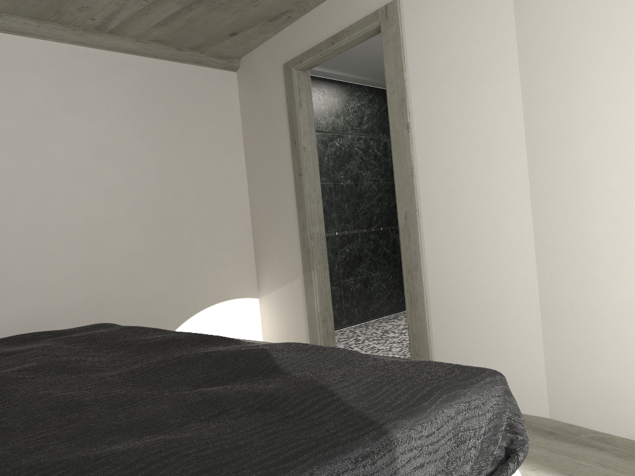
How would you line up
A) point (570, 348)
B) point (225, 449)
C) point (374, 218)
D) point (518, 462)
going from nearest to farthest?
point (225, 449)
point (518, 462)
point (570, 348)
point (374, 218)

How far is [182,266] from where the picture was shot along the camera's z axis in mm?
4978

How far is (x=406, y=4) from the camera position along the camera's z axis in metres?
3.34

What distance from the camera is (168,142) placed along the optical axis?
4.96 meters

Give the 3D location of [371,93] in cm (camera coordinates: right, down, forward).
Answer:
(66, -175, 668)

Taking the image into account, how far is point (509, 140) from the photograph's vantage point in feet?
9.47

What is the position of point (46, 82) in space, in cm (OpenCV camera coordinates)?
(-195, -114, 437)

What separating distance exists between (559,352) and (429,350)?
2.85ft

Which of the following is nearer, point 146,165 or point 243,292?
point 146,165

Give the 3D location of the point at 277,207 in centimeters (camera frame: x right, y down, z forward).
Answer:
(-34, -27, 498)

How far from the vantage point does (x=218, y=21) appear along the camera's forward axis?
4399 millimetres

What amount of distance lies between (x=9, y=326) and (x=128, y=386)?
309 centimetres

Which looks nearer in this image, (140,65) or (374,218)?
(140,65)

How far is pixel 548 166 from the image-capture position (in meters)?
2.71

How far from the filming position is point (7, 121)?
419 centimetres

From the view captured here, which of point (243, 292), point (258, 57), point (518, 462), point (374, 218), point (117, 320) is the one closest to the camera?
point (518, 462)

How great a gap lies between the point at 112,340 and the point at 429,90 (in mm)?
2173

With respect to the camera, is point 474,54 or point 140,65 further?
point 140,65

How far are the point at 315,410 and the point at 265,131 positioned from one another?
13.7 ft

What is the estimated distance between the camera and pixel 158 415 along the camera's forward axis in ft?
3.88

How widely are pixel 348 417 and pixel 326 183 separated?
16.9 feet

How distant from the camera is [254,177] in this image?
5318 mm

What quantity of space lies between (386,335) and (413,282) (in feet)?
7.11
